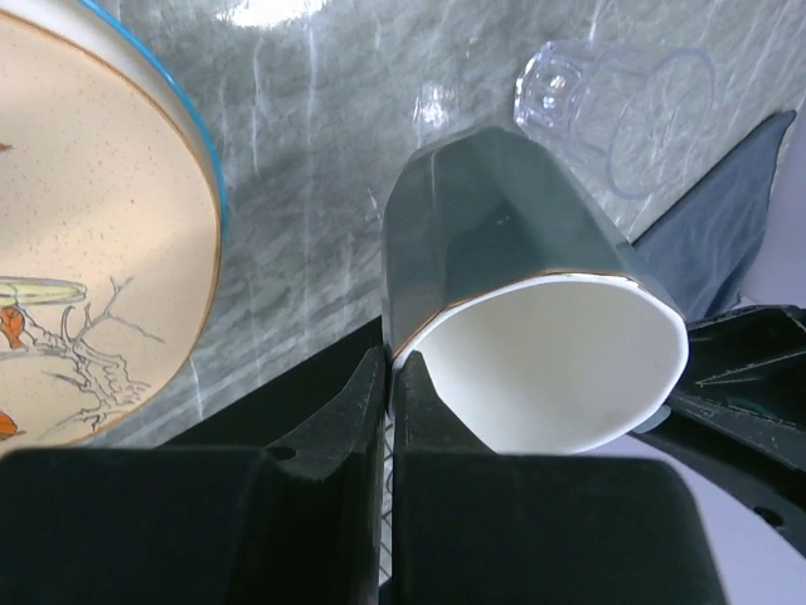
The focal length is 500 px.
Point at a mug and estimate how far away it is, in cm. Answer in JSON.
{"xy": [552, 343], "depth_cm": 17.7}
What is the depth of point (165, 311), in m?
0.244
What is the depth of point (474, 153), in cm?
17.9
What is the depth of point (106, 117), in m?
0.190
